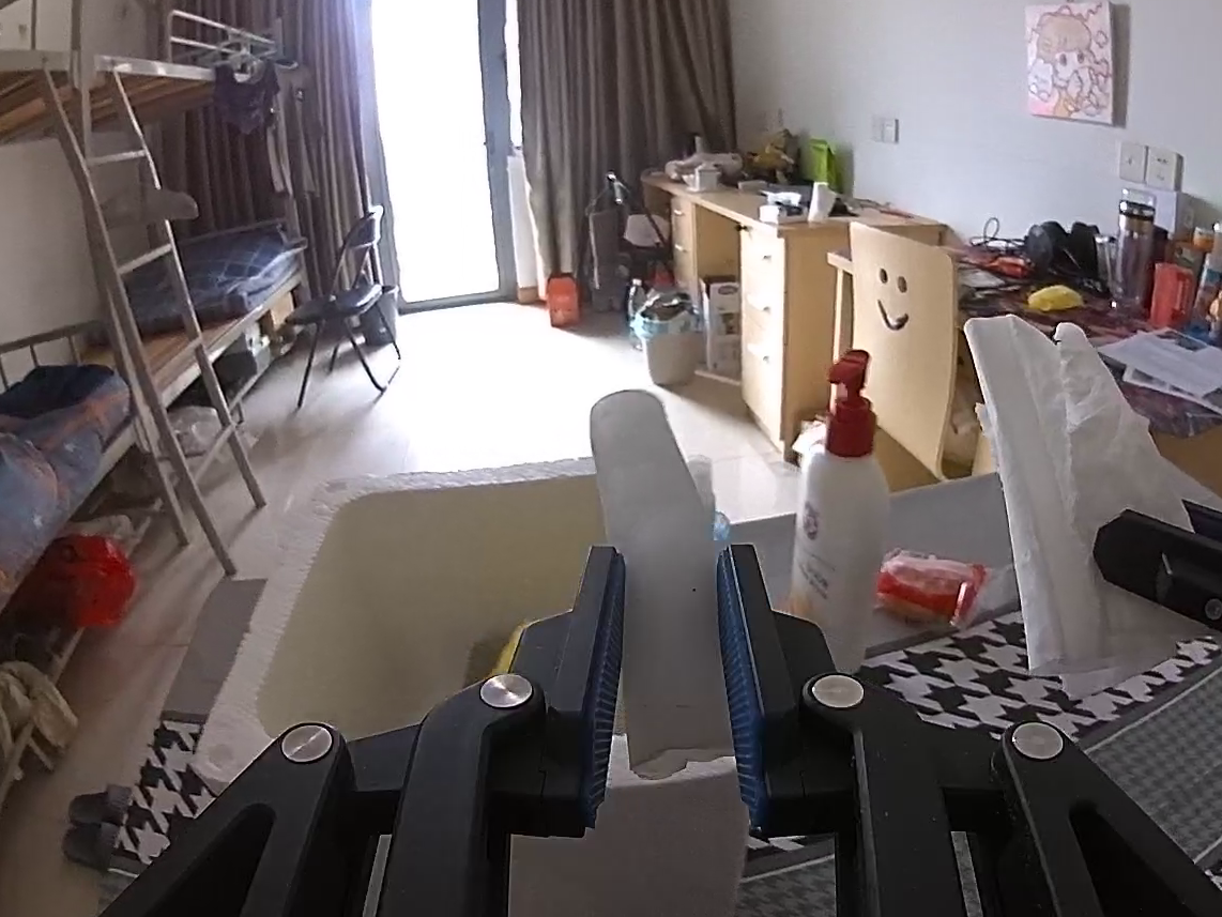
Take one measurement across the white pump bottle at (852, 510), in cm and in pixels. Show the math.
Physical size ≈ 4.8 cm
Opposite edges: (798, 507), (888, 513)
Size in the image = √((888 - 798)² + (513 - 507)²) = 90 px
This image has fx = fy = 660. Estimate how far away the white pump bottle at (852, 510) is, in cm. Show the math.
Distance from the camera = focal length × physical size / size in the image = 660 × 4.8 / 90 = 35.2 cm
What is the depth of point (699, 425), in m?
2.298
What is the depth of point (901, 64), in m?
1.893
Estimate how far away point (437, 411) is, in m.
2.465
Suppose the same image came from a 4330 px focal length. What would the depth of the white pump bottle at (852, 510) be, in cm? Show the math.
Distance from the camera = focal length × physical size / size in the image = 4330 × 4.8 / 90 = 230.9 cm
